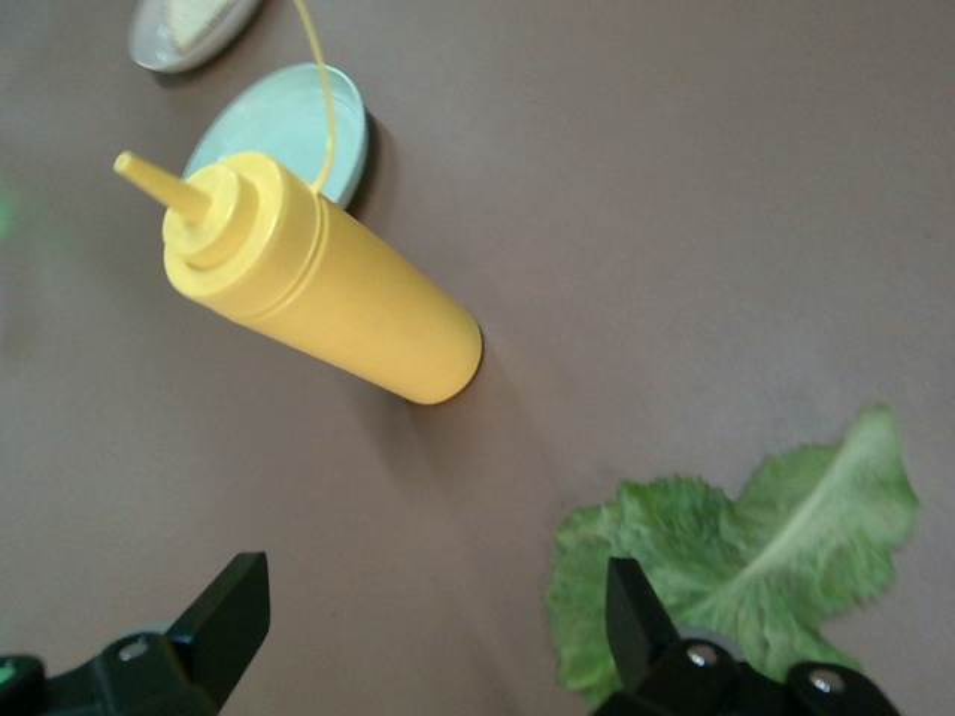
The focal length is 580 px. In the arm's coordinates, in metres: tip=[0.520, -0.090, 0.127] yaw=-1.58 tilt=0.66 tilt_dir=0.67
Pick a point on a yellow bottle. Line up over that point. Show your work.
Yellow bottle: pixel (263, 252)
Where the gripper would land: (575, 576)
Gap right in the image: about -0.055 m
Gap up in the image: about 0.104 m
Image right, in the arm's axes = (cos(yaw), sin(yaw)) = (cos(-1.58), sin(-1.58)) = (-0.009, -1.000)
Image up, in the arm's axes = (-sin(yaw), cos(yaw)) = (1.000, -0.009)
Move = gap right * image right + gap up * image up = -0.055 * (-0.009, -1.000) + 0.104 * (1.000, -0.009) = (0.104, 0.054) m
Target = tip + move = (0.520, -0.090) + (0.104, 0.054) = (0.624, -0.036) m
Length of the move = sqrt(0.104^2 + 0.054^2) = 0.117 m
Lined up before the move (within 0.02 m)? 0.117 >= 0.02, so no
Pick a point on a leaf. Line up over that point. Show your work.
Leaf: pixel (757, 567)
Where the gripper would land: (575, 576)
Gap right in the image: about 0.079 m
Gap up in the image: about 0.001 m
Image right, in the arm's axes = (cos(yaw), sin(yaw)) = (cos(-1.58), sin(-1.58)) = (-0.009, -1.000)
Image up, in the arm's axes = (-sin(yaw), cos(yaw)) = (1.000, -0.009)
Move = gap right * image right + gap up * image up = 0.079 * (-0.009, -1.000) + 0.001 * (1.000, -0.009) = (0.000, -0.079) m
Target = tip + move = (0.520, -0.090) + (0.000, -0.079) = (0.520, -0.169) m
Length of the move = sqrt(0.000^2 + (-0.079)^2) = 0.079 m
Lined up before the move (within 0.02 m)? 0.079 >= 0.02, so no
